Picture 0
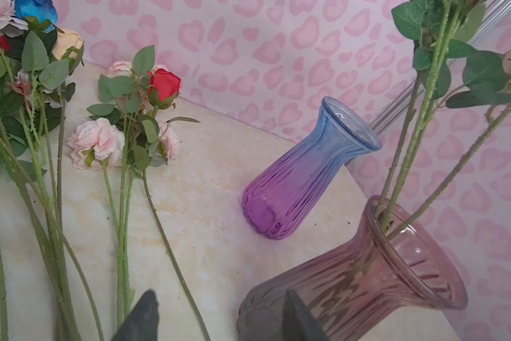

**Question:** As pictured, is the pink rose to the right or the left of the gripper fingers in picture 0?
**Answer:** Left.

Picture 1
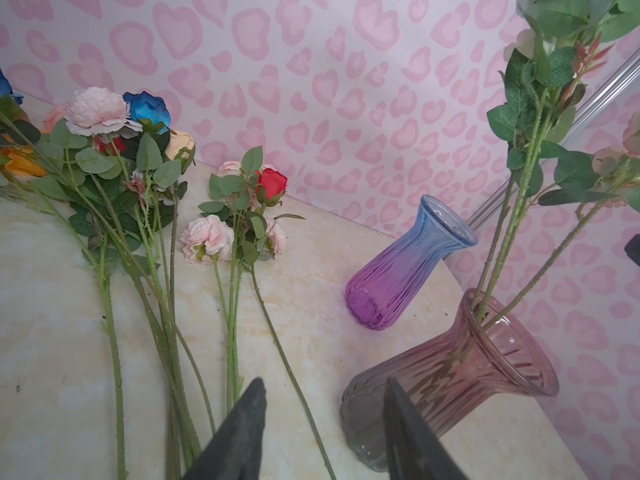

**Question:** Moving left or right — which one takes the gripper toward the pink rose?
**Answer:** Left.

